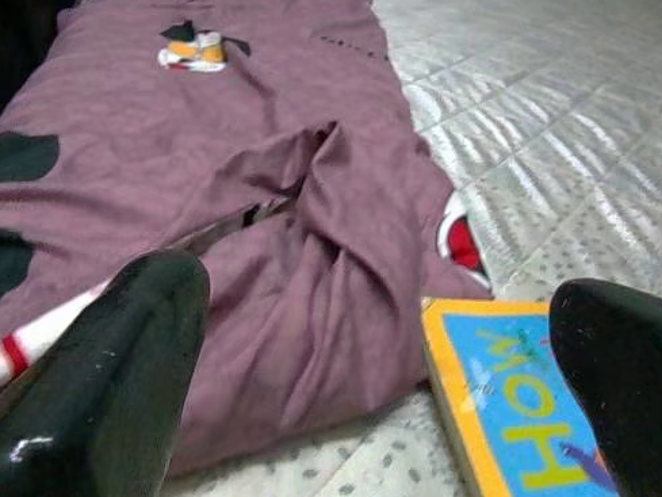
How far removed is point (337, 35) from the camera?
0.78 meters

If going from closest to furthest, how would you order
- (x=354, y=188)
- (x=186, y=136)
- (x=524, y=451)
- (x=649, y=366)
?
(x=649, y=366) < (x=524, y=451) < (x=354, y=188) < (x=186, y=136)

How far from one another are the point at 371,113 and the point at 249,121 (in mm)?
129

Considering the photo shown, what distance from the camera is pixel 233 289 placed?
300 mm

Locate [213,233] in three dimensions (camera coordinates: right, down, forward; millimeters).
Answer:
(-70, -9, 327)

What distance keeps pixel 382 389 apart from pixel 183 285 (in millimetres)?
230

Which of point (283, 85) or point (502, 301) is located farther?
point (283, 85)

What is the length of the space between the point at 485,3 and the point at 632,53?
313mm

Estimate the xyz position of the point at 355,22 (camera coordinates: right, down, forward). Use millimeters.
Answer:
(37, -344, 833)

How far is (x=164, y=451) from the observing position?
82 mm

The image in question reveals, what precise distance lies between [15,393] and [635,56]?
115.8 centimetres

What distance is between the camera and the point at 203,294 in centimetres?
10.0

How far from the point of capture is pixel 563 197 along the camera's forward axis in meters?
0.55

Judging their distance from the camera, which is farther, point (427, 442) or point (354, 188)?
point (354, 188)

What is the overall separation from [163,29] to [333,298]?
1.884 feet

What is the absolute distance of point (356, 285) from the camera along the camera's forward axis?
30.7 cm

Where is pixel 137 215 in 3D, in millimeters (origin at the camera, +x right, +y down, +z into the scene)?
(-138, -23, 395)

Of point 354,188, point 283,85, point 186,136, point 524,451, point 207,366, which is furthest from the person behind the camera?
point 283,85

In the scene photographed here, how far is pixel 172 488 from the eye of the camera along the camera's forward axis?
0.890ft

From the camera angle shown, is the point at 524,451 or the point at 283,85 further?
the point at 283,85

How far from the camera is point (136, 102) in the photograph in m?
0.56

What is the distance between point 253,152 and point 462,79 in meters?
0.50

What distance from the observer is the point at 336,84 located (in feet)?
2.09
